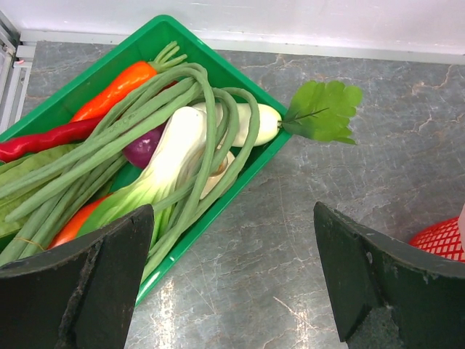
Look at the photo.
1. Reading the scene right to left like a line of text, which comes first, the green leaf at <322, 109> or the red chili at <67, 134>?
the green leaf
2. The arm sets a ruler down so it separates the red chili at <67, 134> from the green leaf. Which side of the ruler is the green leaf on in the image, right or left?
right
